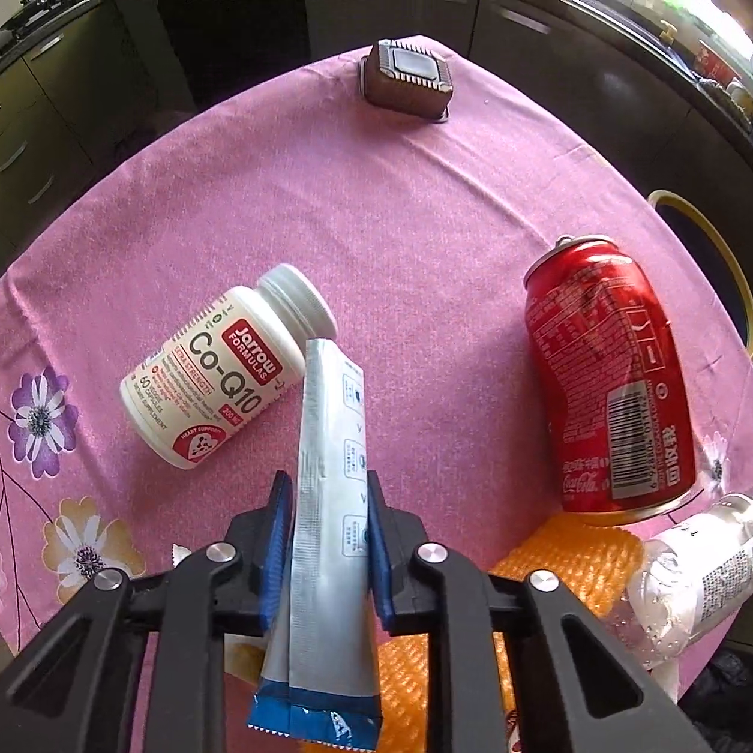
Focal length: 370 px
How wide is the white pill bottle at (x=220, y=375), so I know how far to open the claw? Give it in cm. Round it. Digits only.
4
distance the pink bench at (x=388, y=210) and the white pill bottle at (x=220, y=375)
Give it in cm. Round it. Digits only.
13
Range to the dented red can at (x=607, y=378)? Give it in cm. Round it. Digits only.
10
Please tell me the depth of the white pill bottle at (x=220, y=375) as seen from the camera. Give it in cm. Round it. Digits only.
12
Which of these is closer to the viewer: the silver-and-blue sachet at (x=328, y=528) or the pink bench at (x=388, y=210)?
silver-and-blue sachet
